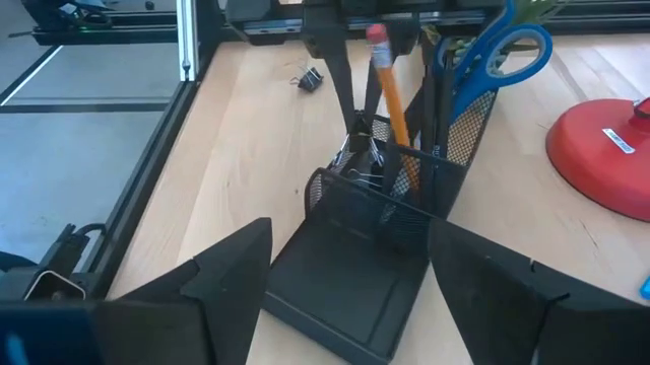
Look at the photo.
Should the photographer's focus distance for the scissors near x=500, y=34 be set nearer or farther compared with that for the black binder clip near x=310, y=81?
nearer

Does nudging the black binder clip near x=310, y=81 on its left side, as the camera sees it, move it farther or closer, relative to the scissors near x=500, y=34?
closer

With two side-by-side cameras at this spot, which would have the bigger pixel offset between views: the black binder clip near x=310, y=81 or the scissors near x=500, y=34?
the scissors

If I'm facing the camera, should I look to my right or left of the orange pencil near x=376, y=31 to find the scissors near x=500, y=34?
left

